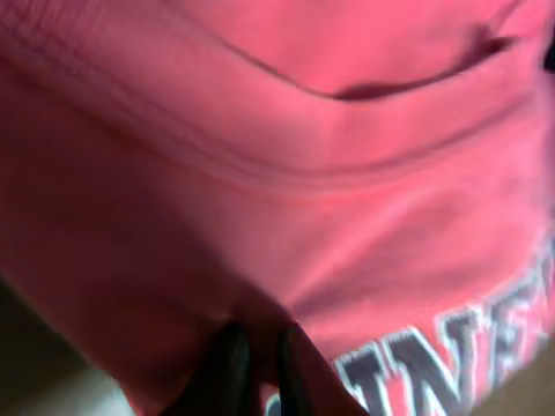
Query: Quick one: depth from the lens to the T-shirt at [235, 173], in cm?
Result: 10.6
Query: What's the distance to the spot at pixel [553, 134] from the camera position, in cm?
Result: 18.6
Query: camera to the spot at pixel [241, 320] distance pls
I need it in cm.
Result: 10.8
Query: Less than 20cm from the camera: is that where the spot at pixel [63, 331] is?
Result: Yes.
